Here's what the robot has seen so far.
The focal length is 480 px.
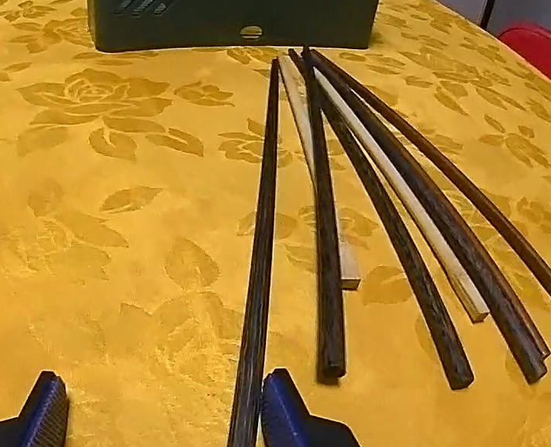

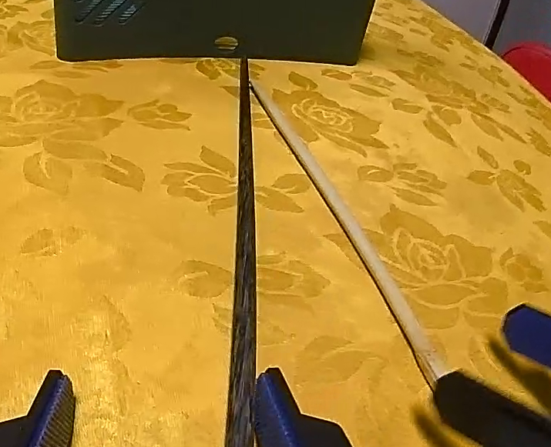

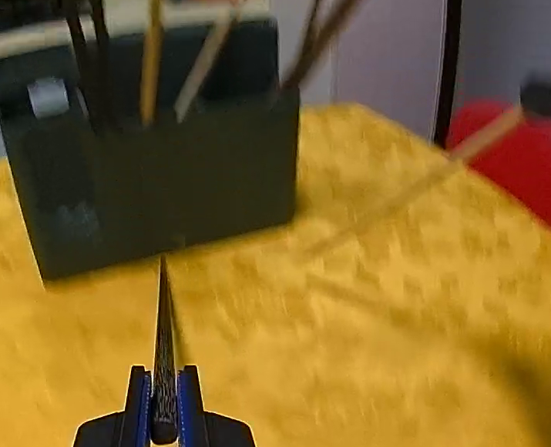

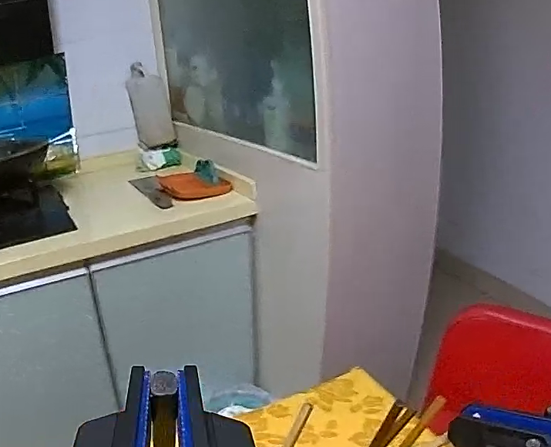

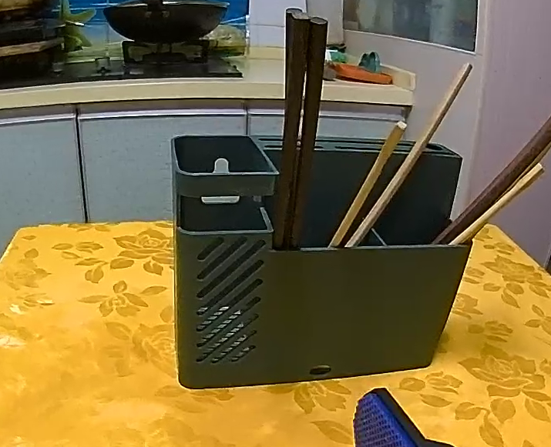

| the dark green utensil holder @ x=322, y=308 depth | 31.5cm |
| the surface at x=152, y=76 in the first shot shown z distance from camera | 26.0cm |
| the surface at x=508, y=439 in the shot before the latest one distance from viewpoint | 17.5cm |
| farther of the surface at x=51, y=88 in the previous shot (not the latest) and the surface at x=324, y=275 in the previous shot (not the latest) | the surface at x=51, y=88 in the previous shot (not the latest) |
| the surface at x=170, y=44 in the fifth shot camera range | 114.5cm |
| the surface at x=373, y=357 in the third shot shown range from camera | 28.2cm |
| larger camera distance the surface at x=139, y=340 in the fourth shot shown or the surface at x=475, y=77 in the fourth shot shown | the surface at x=475, y=77 in the fourth shot shown |
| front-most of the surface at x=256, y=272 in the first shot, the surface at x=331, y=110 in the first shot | the surface at x=256, y=272 in the first shot |
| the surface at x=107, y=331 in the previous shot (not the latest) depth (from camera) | 97.2cm |
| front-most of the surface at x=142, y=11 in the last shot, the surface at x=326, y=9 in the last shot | the surface at x=142, y=11 in the last shot |
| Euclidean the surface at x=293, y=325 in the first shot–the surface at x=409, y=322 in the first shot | 4.3cm |
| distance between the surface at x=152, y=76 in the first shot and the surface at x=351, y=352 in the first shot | 19.4cm |
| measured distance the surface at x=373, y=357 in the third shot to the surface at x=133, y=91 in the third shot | 24.1cm |
